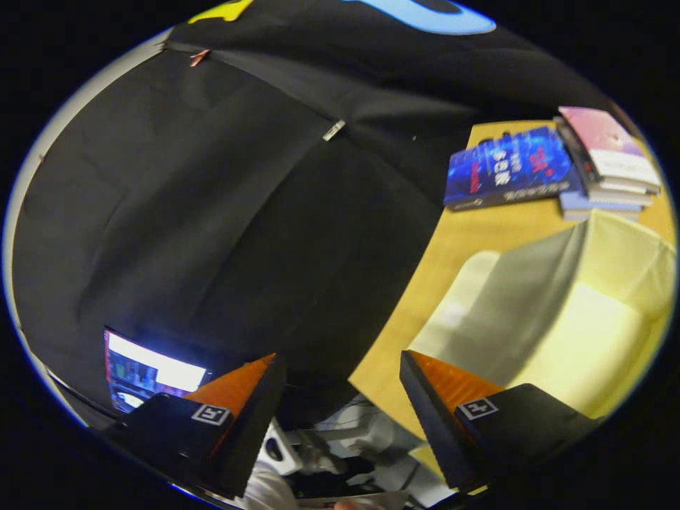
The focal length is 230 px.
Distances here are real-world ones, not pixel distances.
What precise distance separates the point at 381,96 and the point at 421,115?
14.8 centimetres

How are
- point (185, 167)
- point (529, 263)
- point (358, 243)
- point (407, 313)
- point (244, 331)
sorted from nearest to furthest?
point (529, 263) → point (407, 313) → point (185, 167) → point (244, 331) → point (358, 243)

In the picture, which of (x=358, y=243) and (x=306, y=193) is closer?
(x=306, y=193)

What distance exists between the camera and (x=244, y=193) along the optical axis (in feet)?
2.08

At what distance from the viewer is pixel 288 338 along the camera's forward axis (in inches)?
29.97

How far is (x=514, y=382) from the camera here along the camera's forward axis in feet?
0.62

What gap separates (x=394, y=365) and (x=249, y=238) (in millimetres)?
555

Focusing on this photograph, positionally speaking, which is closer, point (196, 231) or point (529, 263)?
point (529, 263)

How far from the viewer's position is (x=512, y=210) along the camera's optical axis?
34.7 centimetres

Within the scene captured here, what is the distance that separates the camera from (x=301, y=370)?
2.624ft

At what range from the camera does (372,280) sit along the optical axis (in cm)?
87.8

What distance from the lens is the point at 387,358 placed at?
40.4 cm

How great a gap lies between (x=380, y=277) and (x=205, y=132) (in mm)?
866

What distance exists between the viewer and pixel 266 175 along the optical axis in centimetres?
65.3

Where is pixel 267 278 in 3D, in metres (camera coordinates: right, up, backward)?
(-0.229, -0.084, -0.705)

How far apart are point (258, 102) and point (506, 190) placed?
30.01 inches

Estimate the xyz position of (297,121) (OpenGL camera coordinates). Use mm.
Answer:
(-142, 518, -653)

